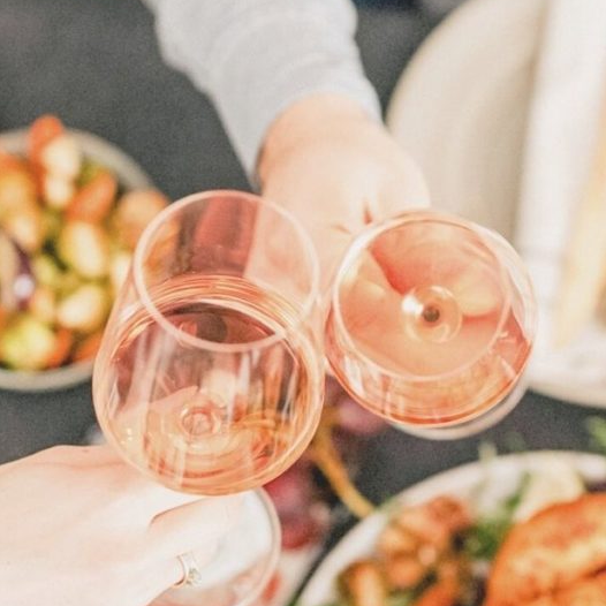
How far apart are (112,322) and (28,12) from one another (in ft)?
1.84

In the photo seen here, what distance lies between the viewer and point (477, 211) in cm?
90

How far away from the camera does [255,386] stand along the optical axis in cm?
50

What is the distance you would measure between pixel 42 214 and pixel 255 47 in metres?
0.24

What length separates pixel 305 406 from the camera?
0.52m

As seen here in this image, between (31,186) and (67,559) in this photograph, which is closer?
(67,559)

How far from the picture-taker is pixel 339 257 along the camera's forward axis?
655 mm

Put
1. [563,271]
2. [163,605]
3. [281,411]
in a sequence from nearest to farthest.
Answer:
[281,411] < [163,605] < [563,271]

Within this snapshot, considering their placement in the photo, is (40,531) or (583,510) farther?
(583,510)

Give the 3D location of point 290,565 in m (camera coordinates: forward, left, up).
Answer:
(0.82, 0.01, -0.20)

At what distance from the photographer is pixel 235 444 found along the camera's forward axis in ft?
1.72

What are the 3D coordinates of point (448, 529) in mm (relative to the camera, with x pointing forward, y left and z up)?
(787, -109, -169)

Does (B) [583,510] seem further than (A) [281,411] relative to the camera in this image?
Yes

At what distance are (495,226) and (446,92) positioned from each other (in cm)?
12

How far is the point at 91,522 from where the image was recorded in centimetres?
52

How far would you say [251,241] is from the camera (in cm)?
54

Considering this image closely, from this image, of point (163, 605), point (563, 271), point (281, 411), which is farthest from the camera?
point (563, 271)

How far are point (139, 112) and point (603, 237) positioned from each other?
1.38 feet

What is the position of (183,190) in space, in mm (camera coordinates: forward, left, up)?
(941, 105, 99)

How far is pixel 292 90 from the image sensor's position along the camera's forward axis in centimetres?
80

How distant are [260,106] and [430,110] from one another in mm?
168

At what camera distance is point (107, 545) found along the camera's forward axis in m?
0.52

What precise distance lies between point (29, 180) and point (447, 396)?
1.65 ft
